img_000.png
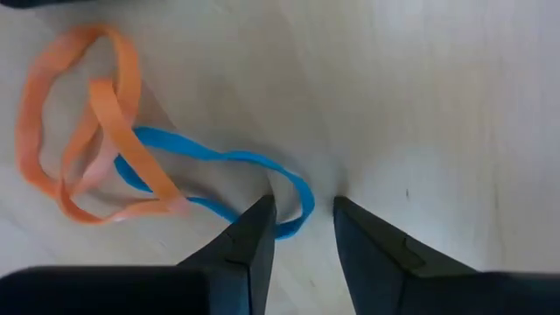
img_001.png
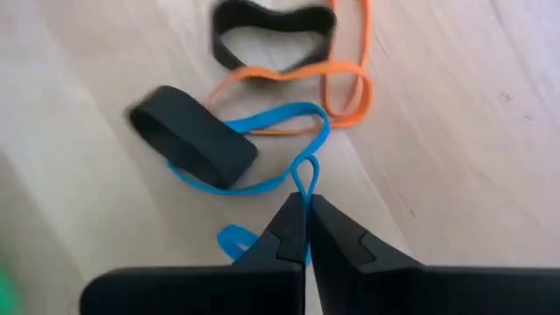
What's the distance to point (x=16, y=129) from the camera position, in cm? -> 12.8 cm
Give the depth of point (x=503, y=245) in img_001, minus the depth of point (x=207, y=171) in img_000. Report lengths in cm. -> 4.3 cm
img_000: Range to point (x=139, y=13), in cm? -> 7.5 cm
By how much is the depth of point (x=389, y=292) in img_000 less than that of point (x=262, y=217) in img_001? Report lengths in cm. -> 7.0 cm
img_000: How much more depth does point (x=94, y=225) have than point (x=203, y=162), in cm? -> 2.2 cm
